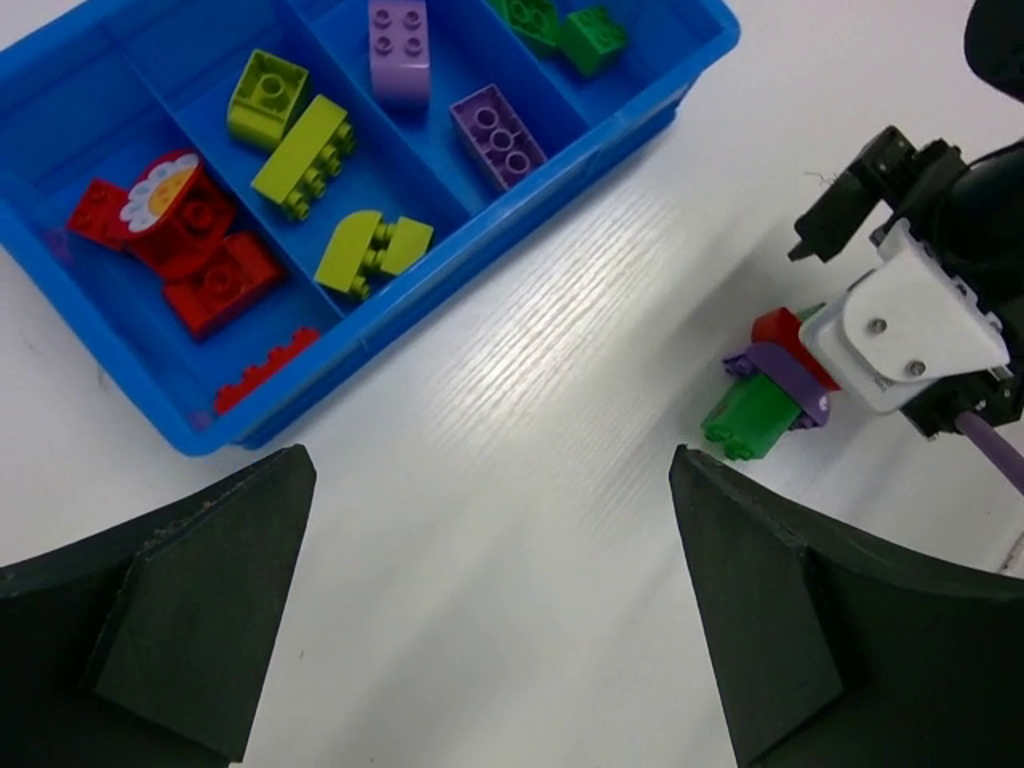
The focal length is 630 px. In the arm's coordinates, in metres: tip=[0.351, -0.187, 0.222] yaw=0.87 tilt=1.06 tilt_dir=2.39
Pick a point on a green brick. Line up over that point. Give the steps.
Green brick: at (272, 92)
Spot straight below the gripper: (472, 485)
Offset right in the image ≈ -0.116 m
Offset up in the image ≈ 0.220 m
Image right, in the arm's axes = (cos(yaw), sin(yaw)) = (cos(0.87), sin(0.87)) = (0.645, 0.764)
Image up, in the arm's axes = (-sin(yaw), cos(yaw)) = (-0.764, 0.645)
Move = offset right · image right + offset up · image up = -0.116 · (0.645, 0.764) + 0.220 · (-0.764, 0.645) = (-0.243, 0.053) m
Target = tip + move = (0.351, -0.187) + (-0.243, 0.053) = (0.108, -0.134) m
Distance to move = √((-0.243)² + 0.053²) = 0.249 m
Already lined up (within 0.02 m)? 0.249 ≥ 0.02, so no
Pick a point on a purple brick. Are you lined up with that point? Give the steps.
Purple brick: at (400, 40)
Spot straight below the gripper: (472, 485)
Offset right in the image ≈ -0.042 m
Offset up in the image ≈ 0.238 m
Image right, in the arm's axes = (cos(yaw), sin(yaw)) = (cos(0.87), sin(0.87)) = (0.645, 0.764)
Image up, in the arm's axes = (-sin(yaw), cos(yaw)) = (-0.764, 0.645)
Move = offset right · image right + offset up · image up = -0.042 · (0.645, 0.764) + 0.238 · (-0.764, 0.645) = (-0.209, 0.121) m
Target = tip + move = (0.351, -0.187) + (-0.209, 0.121) = (0.142, -0.066) m
Distance to move = √((-0.209)² + 0.121²) = 0.241 m
Lined up (within 0.02 m)? 0.241 ≥ 0.02, so no
